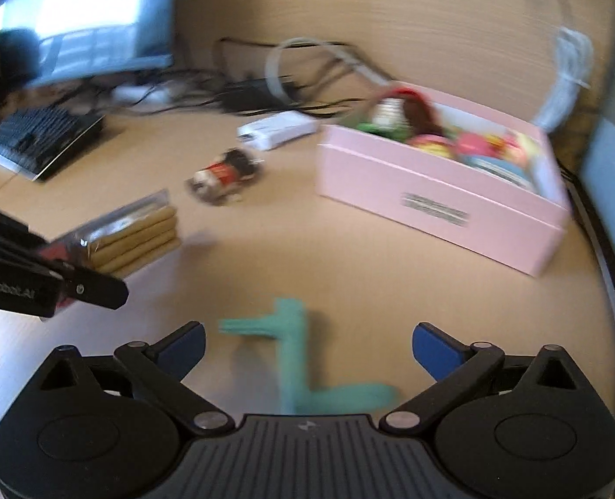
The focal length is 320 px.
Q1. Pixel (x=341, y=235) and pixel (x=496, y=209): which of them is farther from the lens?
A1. Pixel (x=341, y=235) is the more distant one.

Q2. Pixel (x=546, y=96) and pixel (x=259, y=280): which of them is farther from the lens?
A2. Pixel (x=546, y=96) is the more distant one.

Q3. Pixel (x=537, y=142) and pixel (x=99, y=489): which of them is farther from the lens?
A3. Pixel (x=537, y=142) is the more distant one.

